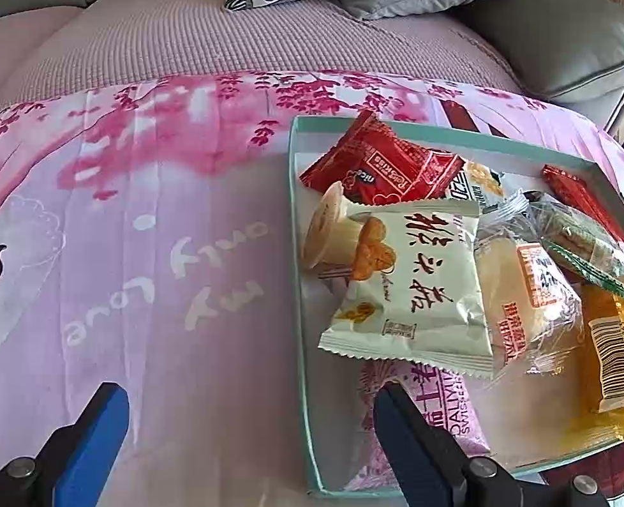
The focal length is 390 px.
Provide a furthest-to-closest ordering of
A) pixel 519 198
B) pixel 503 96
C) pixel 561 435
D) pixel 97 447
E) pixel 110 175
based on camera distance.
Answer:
pixel 503 96
pixel 110 175
pixel 519 198
pixel 561 435
pixel 97 447

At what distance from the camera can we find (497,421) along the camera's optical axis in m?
0.171

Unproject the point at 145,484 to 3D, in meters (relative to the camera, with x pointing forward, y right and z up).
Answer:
(0.137, -0.069, -0.100)

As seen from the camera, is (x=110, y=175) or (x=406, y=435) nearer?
(x=406, y=435)

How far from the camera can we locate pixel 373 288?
0.489ft

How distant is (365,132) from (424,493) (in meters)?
0.194

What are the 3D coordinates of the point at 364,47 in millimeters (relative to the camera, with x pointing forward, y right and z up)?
(419, 69, 243)

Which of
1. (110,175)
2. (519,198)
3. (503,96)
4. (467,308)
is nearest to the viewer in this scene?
(467,308)

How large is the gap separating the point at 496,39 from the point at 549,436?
0.556 metres

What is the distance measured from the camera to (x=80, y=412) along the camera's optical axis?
0.151 meters

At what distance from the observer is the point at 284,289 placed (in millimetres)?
208

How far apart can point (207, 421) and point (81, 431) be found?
9.0 centimetres

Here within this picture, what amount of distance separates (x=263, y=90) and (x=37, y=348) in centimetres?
27.4

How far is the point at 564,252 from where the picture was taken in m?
0.175

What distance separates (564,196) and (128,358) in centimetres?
33.3

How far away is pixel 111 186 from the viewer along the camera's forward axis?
0.245 metres

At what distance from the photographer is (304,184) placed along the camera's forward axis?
254mm

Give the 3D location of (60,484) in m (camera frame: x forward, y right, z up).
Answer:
(0.058, -0.050, -0.047)

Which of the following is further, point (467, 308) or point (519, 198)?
point (519, 198)

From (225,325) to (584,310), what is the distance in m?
0.197

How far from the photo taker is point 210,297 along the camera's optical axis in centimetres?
19.9

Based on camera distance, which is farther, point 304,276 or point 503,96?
point 503,96

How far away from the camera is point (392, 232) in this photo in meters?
0.164
